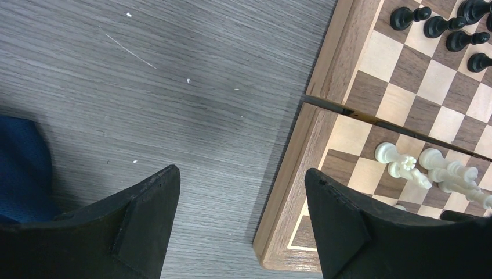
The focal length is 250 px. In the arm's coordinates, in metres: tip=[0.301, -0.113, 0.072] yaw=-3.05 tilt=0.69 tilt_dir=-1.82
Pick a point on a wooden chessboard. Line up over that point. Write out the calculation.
Wooden chessboard: at (335, 140)
Going straight down, the gripper lands at: (224, 148)
Gap right in the image ≈ 0.081 m
Gap up in the image ≈ 0.008 m
Image right, in the arm's axes = (cos(yaw), sin(yaw)) = (cos(-3.05), sin(-3.05)) = (-0.996, -0.091)
Image up, in the arm's axes = (-sin(yaw), cos(yaw)) = (0.091, -0.996)
Move = gap right × image right + gap up × image up = 0.081 × (-0.996, -0.091) + 0.008 × (0.091, -0.996) = (-0.080, -0.015) m
Target = tip + move = (0.301, -0.113) + (-0.080, -0.015) = (0.221, -0.128) m
Distance to move = √((-0.080)² + (-0.015)²) = 0.081 m
Already lined up (within 0.02 m)? 0.081 ≥ 0.02, so no
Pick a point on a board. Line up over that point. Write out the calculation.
Board: at (388, 72)
Going straight down, the gripper lands at: (224, 148)
Gap right in the image ≈ 0.122 m
Gap up in the image ≈ 0.059 m
Image right, in the arm's axes = (cos(yaw), sin(yaw)) = (cos(-3.05), sin(-3.05)) = (-0.996, -0.091)
Image up, in the arm's axes = (-sin(yaw), cos(yaw)) = (0.091, -0.996)
Move = gap right × image right + gap up × image up = 0.122 × (-0.996, -0.091) + 0.059 × (0.091, -0.996) = (-0.116, -0.070) m
Target = tip + move = (0.301, -0.113) + (-0.116, -0.070) = (0.185, -0.183) m
Distance to move = √((-0.116)² + (-0.070)²) = 0.135 m
Already lined up (within 0.02 m)? 0.135 ≥ 0.02, so no
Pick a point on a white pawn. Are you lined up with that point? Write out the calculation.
White pawn: at (386, 155)
Going straight down, the gripper lands at: (224, 148)
Gap right in the image ≈ 0.125 m
Gap up in the image ≈ -0.004 m
Image right, in the arm's axes = (cos(yaw), sin(yaw)) = (cos(-3.05), sin(-3.05)) = (-0.996, -0.091)
Image up, in the arm's axes = (-sin(yaw), cos(yaw)) = (0.091, -0.996)
Move = gap right × image right + gap up × image up = 0.125 × (-0.996, -0.091) + (-0.004) × (0.091, -0.996) = (-0.125, -0.007) m
Target = tip + move = (0.301, -0.113) + (-0.125, -0.007) = (0.176, -0.120) m
Distance to move = √((-0.125)² + (-0.007)²) = 0.125 m
Lined up (within 0.02 m)? 0.125 ≥ 0.02, so no
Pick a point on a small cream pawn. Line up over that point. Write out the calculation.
Small cream pawn: at (412, 174)
Going straight down, the gripper lands at: (224, 148)
Gap right in the image ≈ 0.137 m
Gap up in the image ≈ -0.017 m
Image right, in the arm's axes = (cos(yaw), sin(yaw)) = (cos(-3.05), sin(-3.05)) = (-0.996, -0.091)
Image up, in the arm's axes = (-sin(yaw), cos(yaw)) = (0.091, -0.996)
Move = gap right × image right + gap up × image up = 0.137 × (-0.996, -0.091) + (-0.017) × (0.091, -0.996) = (-0.138, 0.004) m
Target = tip + move = (0.301, -0.113) + (-0.138, 0.004) = (0.163, -0.109) m
Distance to move = √((-0.138)² + 0.004²) = 0.138 m
Already lined up (within 0.02 m)? 0.138 ≥ 0.02, so no
